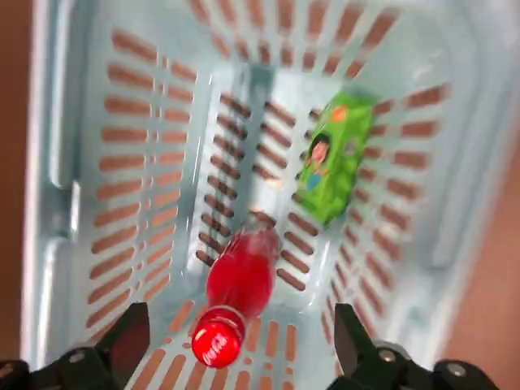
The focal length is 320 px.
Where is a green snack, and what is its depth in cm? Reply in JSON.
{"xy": [333, 158], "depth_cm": 27.8}
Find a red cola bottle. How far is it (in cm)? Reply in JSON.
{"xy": [240, 279], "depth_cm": 20.1}
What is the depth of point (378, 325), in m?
0.20
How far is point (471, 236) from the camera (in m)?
0.15
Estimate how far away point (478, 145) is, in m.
0.14
